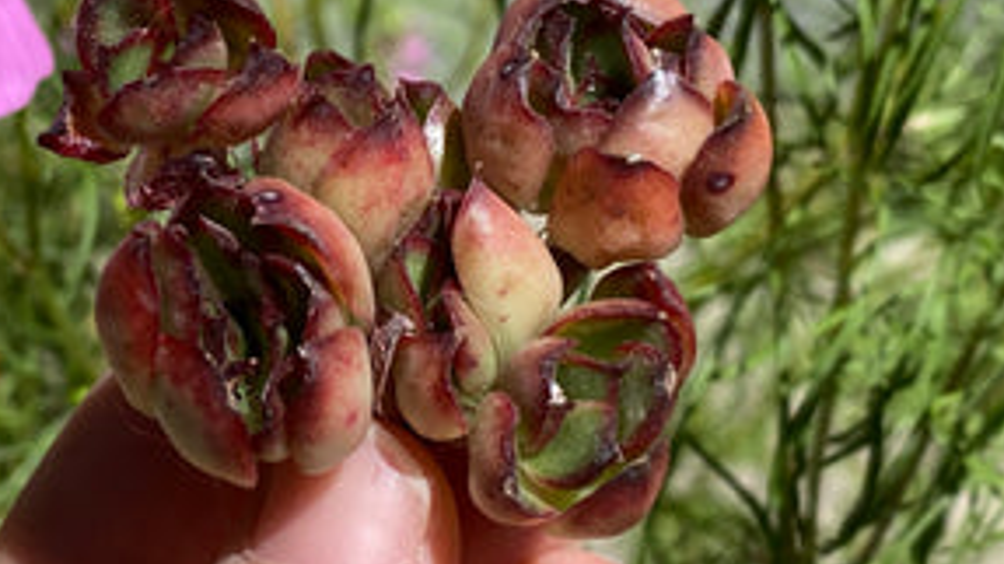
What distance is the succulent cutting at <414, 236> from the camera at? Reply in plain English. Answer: The succulent cutting at <414, 236> sits about 21.2 centimetres away.
